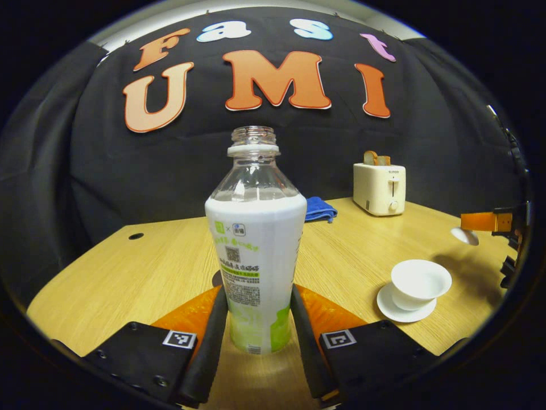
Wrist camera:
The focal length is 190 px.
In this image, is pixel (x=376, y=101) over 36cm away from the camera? Yes.
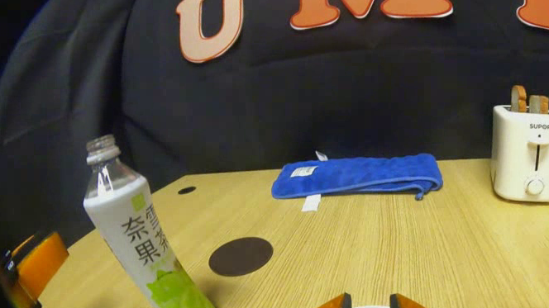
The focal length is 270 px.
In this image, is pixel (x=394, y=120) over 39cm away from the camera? Yes.
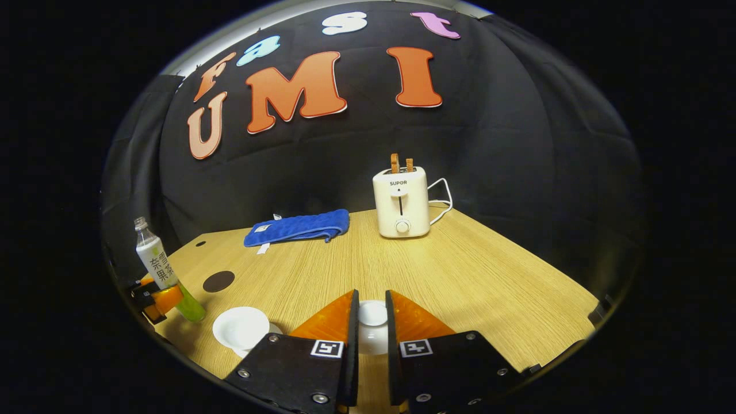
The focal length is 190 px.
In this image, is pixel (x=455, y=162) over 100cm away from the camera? No.
